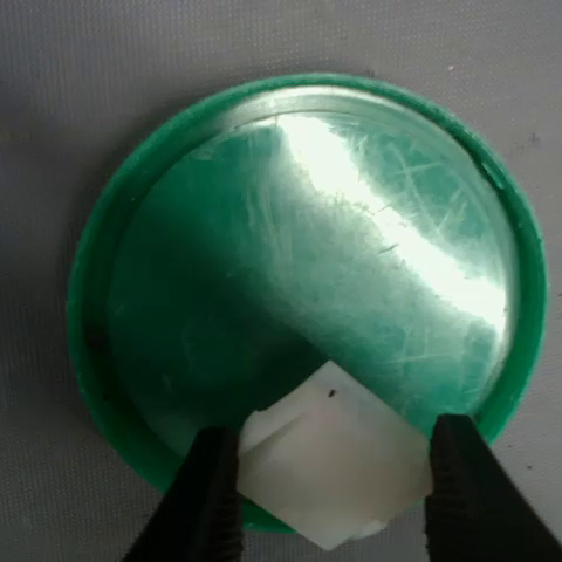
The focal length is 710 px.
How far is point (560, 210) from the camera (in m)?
0.139
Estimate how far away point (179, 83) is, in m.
0.122
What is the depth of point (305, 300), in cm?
13.4
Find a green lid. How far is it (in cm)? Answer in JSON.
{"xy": [312, 235], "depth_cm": 13.0}
